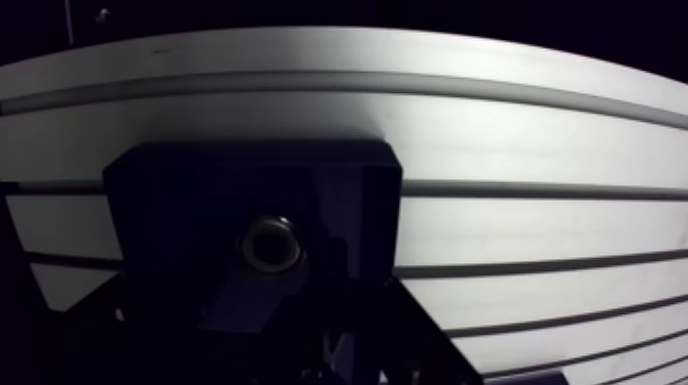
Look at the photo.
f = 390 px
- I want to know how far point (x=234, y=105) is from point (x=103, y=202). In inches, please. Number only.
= 3.7
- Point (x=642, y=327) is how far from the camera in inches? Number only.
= 9.8
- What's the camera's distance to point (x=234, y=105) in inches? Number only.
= 6.5
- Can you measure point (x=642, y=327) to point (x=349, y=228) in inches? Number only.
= 11.0
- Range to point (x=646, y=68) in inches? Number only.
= 6.2
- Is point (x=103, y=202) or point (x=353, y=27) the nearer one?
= point (x=353, y=27)
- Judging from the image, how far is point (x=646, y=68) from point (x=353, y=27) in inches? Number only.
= 6.5
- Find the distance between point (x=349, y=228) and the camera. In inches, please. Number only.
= 7.3
